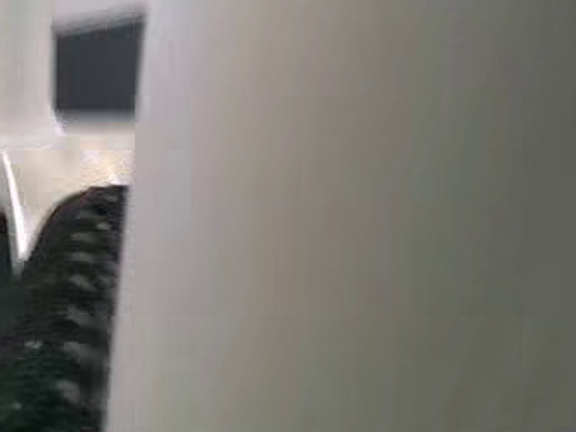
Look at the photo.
Operator: Estimate, in the real 3D scene, the distance from the surface at (400, 372) to the surface at (23, 330). Round it.
Robot: approx. 0.04 metres
Operator: Between the surface at (438, 118) and the surface at (244, 351), what's the distance? Round it.
Robot: approx. 0.03 metres
Operator: Can you tell how far the surface at (23, 330) is from the camera? Round it.
Robot: approx. 0.07 metres
Operator: Depth estimate for the surface at (362, 344), please. Round it.
Robot: approx. 0.06 metres
Operator: How far does the surface at (497, 401) lie from the point of view of this shot? Round it.
Robot: approx. 0.07 metres
Operator: What depth would a depth sensor at the camera report for the surface at (244, 351)? Round it.
Robot: approx. 0.07 metres
Operator: the depth at the surface at (364, 225)? Round it.
Robot: approx. 0.06 metres
Operator: How far is the surface at (438, 118) from where the picture was taken? Round it.
Robot: approx. 0.06 metres
